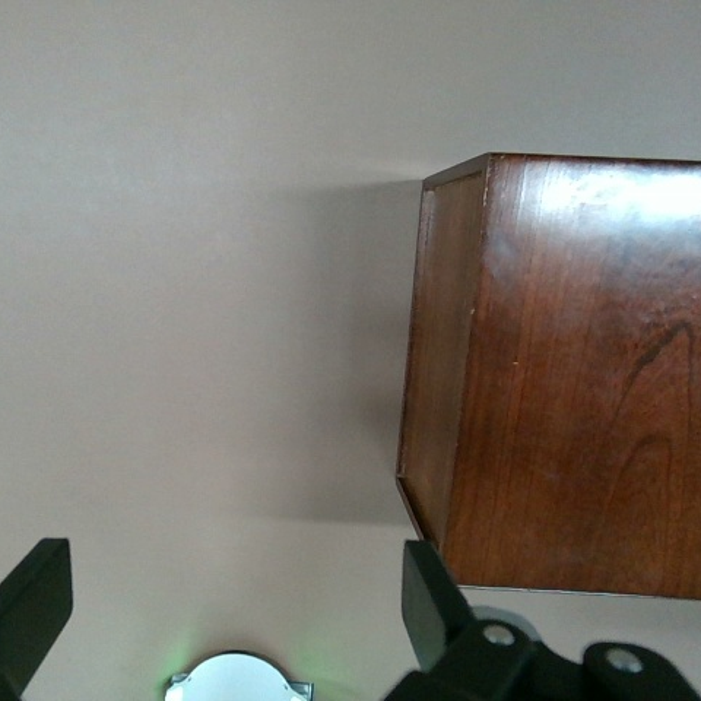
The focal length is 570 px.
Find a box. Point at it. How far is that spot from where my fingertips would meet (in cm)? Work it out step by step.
Where the fingertips would meet: at (236, 570), depth ≈ 16.4 cm
Box: at (587, 365), depth ≈ 42.6 cm
Ahead = object depth - fingertip depth = 42.6 - 16.4 = 26.2 cm
Right of the fingertips ≈ 24.9 cm
Down from the fingertips ≈ -5.5 cm
Total distance = √(ahead² + right² + down²) = √(26.2² + 24.9² + (-5.5)²) = 36.6 cm
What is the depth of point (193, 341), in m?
0.650
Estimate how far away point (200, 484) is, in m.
0.687
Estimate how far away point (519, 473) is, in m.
0.446
